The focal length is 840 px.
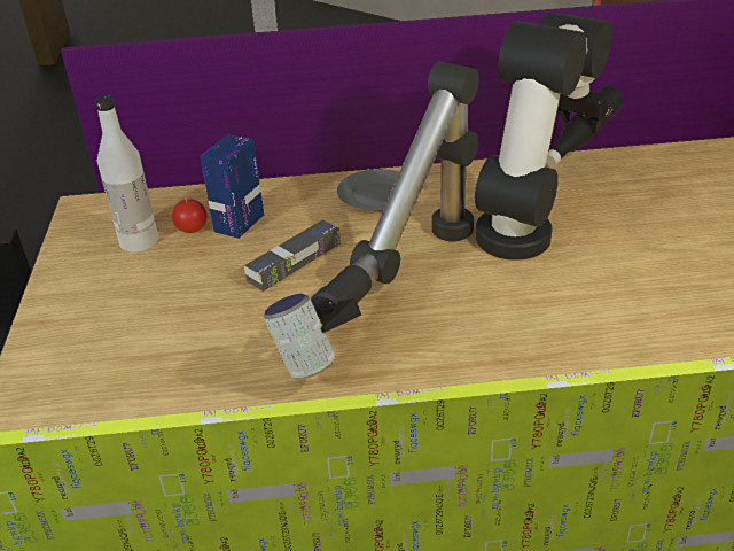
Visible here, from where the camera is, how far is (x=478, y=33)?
2030mm

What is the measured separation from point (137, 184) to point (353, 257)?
0.44 metres

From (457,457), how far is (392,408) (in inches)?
4.87

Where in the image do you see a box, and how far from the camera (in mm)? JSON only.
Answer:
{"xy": [291, 255], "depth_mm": 1525}

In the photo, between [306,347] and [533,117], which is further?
[533,117]

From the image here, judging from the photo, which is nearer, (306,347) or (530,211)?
(306,347)

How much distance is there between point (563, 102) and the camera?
1736mm

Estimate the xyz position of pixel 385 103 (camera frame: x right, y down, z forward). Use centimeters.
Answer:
(4.8, -43.2, 211.4)

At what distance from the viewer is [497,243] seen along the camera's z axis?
1534mm

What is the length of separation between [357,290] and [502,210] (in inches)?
13.17

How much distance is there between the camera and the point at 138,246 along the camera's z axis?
1.62 m

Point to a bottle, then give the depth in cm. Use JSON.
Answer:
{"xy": [124, 183], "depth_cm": 153.4}

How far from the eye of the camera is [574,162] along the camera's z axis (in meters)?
1.82

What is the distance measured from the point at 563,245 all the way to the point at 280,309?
0.61m

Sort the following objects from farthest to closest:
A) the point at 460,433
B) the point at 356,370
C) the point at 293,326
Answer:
the point at 356,370, the point at 293,326, the point at 460,433

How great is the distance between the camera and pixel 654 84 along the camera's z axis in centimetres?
215.6

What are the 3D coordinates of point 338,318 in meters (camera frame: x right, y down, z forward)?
(-0.042, 0.064, 1.259)

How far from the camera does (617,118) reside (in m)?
2.20

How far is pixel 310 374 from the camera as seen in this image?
1.24 m
